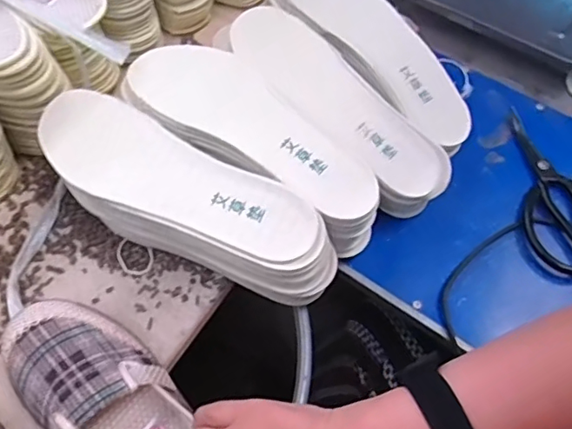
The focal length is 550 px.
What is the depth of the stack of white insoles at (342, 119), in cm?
55.0
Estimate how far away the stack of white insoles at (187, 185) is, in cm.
46.1
